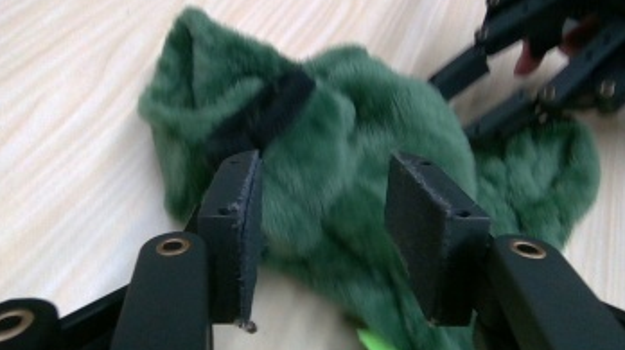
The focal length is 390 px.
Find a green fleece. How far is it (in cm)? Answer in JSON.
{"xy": [376, 113], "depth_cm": 16.6}
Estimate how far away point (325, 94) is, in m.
0.162
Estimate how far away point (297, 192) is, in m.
0.158
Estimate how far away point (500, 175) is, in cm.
20.8
